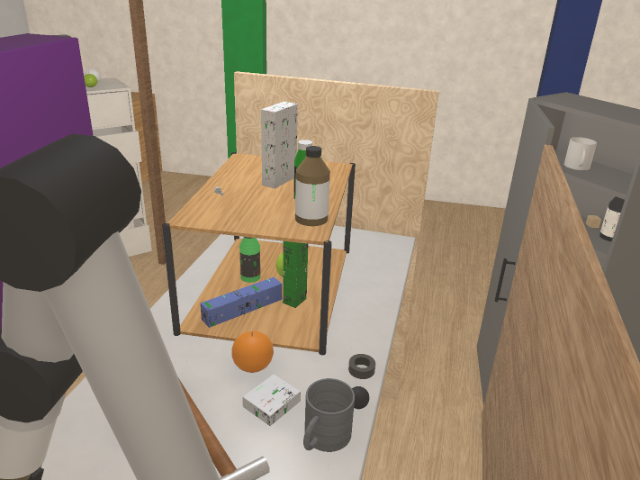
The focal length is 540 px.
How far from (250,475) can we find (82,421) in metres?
0.328

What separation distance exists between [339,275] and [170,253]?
0.474m

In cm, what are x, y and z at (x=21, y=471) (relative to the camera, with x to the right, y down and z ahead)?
(-31.3, 24.2, 57.5)

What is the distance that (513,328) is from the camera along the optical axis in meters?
1.467

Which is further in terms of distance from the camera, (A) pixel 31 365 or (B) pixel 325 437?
(B) pixel 325 437

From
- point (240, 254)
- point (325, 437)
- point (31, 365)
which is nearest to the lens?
point (31, 365)

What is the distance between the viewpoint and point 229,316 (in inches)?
47.18

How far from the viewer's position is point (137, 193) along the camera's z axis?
1.446ft

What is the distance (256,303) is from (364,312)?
250 mm

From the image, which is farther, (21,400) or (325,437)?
(325,437)

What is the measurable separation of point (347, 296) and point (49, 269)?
0.977 m

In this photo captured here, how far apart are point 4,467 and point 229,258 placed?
90.2 centimetres

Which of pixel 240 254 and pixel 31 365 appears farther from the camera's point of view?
pixel 240 254

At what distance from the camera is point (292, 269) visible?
1.210m

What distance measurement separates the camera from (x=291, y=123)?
1207mm

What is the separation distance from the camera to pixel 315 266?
1422 millimetres

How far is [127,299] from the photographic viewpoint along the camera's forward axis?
429 millimetres

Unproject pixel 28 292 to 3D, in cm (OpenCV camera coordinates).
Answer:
(-23.0, 4.1, 43.0)

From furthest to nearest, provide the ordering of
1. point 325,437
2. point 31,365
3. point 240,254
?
point 240,254 > point 325,437 > point 31,365

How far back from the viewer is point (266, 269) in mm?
1398

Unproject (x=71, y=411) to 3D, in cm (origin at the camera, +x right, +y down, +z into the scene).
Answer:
(-43.9, 30.2, 96.6)

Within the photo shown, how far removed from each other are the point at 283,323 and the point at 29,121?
1172mm

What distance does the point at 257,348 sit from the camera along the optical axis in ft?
3.385
